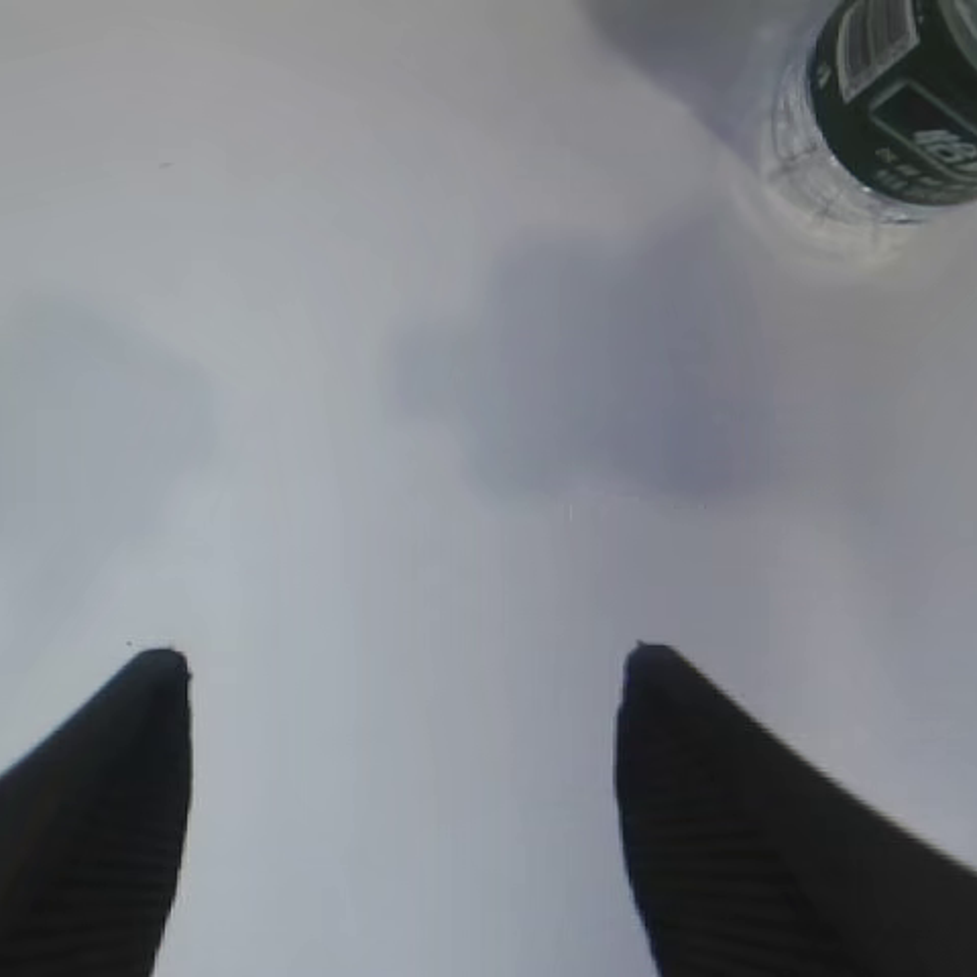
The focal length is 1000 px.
How far do the fingertips need to slide left or right to match up with the bottle at <904, 117> (centimeters)?
10.5 to the right
how far do I still have to push forward to be even with the bottle at <904, 117>
[centimeters]
12.2
